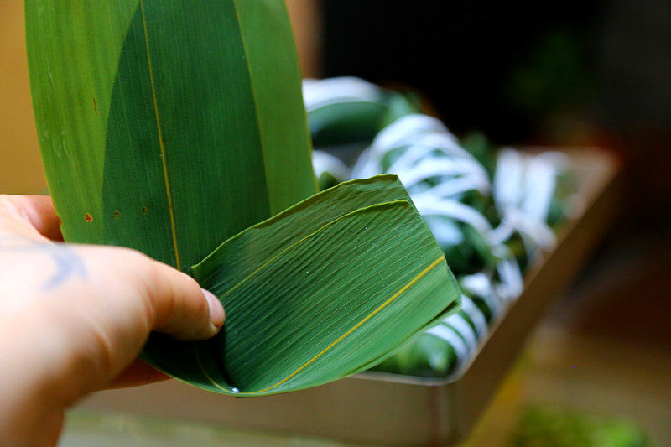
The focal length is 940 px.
Query: I need the width of the folded bamboo leaf at pixel (315, 292).
Result: The width across the folded bamboo leaf at pixel (315, 292) works out to 7 cm.
Query: What's the span of the metal tray at pixel (389, 392) along its longest direction?
Result: The span of the metal tray at pixel (389, 392) along its longest direction is 33 cm.
Query: Estimate how far from the lens the folded bamboo leaf at pixel (315, 292) is.
Result: Relative to the camera, the folded bamboo leaf at pixel (315, 292) sits at a depth of 39 cm.
Query: Can you tell how far the metal tray at pixel (389, 392) is from the camera?
Result: The range from the camera to the metal tray at pixel (389, 392) is 52 cm.
Query: Find the distance between the folded bamboo leaf at pixel (315, 292) and the metal tray at pixel (389, 392).
Result: Taking depth into account, the folded bamboo leaf at pixel (315, 292) and the metal tray at pixel (389, 392) are 15 cm apart.
